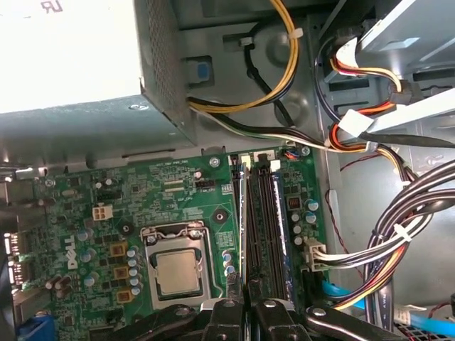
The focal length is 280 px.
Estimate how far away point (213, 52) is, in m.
0.24
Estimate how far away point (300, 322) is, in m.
0.10
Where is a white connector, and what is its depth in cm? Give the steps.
Position in the image: (102, 213)
Endpoints: (93, 214), (112, 211)
Apparent size = √((112 − 93)² + (214 − 211)²) = 19 px
True size ≈ 1.4 cm
Distance from the camera = focal length × true size ÷ apparent size = 280 × 1.4 ÷ 19 = 20.6 cm
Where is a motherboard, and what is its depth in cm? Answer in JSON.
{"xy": [136, 239], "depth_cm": 22.4}
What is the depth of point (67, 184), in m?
0.23
